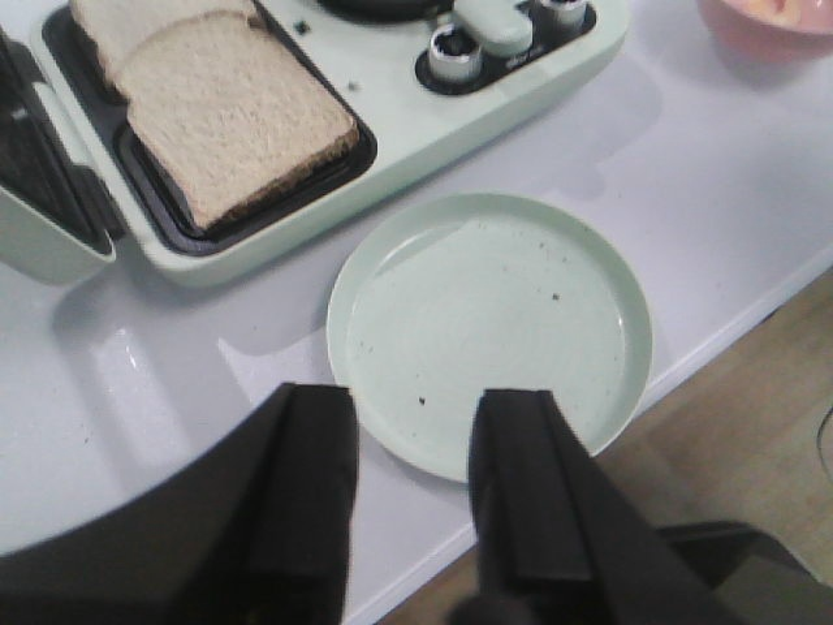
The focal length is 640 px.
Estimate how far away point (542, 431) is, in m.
0.100
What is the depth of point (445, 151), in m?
0.404
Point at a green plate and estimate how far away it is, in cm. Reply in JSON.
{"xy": [473, 293], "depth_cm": 39.7}
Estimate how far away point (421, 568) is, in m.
0.330
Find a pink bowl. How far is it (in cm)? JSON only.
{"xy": [762, 39], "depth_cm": 43.9}
